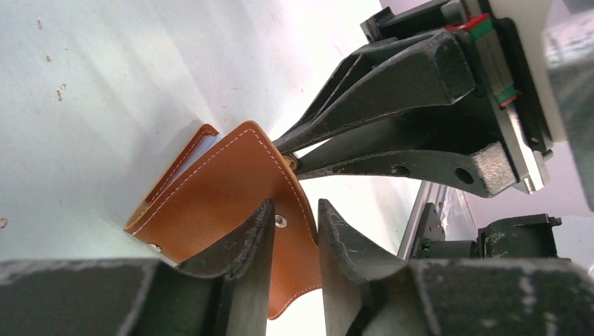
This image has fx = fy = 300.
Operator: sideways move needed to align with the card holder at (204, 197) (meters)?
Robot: left: 0.045
